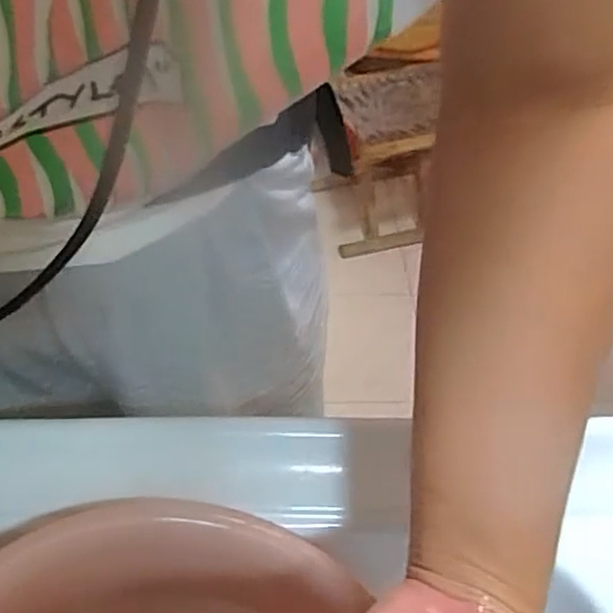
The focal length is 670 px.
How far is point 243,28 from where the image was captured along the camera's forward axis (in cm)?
22.7

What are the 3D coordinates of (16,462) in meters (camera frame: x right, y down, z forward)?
(-0.196, 0.105, 0.419)

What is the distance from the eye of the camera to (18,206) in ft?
0.834

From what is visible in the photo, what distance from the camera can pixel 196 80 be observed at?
0.236 m

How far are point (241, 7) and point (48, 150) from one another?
79mm

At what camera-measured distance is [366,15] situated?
24.0cm

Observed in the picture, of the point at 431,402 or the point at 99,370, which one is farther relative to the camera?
the point at 99,370

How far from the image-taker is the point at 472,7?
0.314 m

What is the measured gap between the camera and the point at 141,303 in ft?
1.241

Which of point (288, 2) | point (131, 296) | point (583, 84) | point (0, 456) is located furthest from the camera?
point (0, 456)

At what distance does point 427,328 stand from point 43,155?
0.628 ft

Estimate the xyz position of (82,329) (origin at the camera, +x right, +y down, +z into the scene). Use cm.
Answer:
(-13.0, 1.4, 37.7)

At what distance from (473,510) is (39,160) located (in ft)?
0.754

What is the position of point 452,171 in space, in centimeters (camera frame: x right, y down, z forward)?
(6.2, -5.6, 32.7)

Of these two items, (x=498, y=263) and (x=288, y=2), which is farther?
(x=498, y=263)

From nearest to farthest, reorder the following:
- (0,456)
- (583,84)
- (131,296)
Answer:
(583,84), (131,296), (0,456)

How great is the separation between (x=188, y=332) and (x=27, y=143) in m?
0.187

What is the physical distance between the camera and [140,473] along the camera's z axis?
453mm

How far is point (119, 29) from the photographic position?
22.0 cm

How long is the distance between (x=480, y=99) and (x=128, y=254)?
0.588 feet

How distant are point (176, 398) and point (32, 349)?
0.351 ft

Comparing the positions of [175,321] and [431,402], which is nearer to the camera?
[431,402]

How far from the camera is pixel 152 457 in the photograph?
46.0cm
